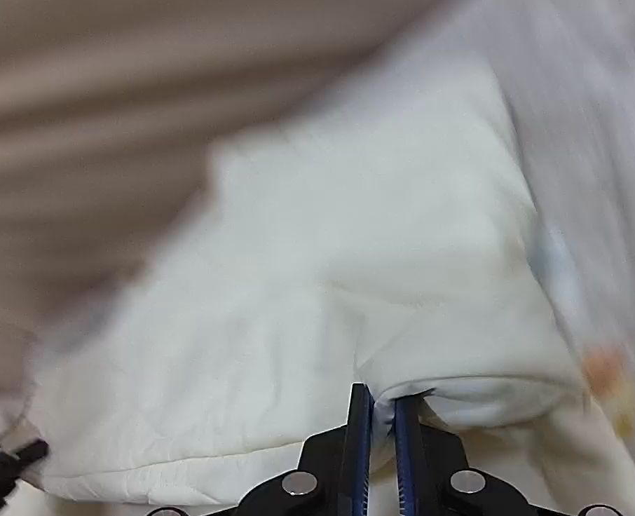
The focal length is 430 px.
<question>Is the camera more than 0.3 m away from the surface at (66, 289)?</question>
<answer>yes</answer>
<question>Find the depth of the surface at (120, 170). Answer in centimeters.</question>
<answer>41.1 cm</answer>
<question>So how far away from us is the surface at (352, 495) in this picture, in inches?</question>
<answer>3.0 in</answer>
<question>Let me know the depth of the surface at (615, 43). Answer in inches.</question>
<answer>7.4 in</answer>
